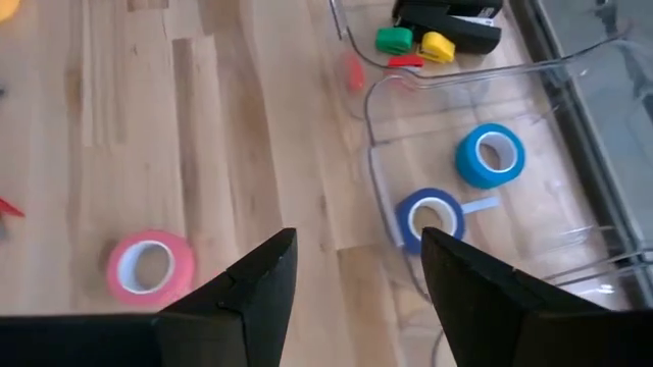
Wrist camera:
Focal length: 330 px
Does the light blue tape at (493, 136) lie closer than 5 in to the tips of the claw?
no
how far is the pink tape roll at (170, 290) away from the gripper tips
Looks like 8.8 in.
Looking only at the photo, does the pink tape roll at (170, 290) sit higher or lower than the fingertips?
In the photo, the pink tape roll at (170, 290) appears lower than the fingertips.
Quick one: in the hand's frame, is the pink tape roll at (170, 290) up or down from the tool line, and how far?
Shift 4.7 in down.
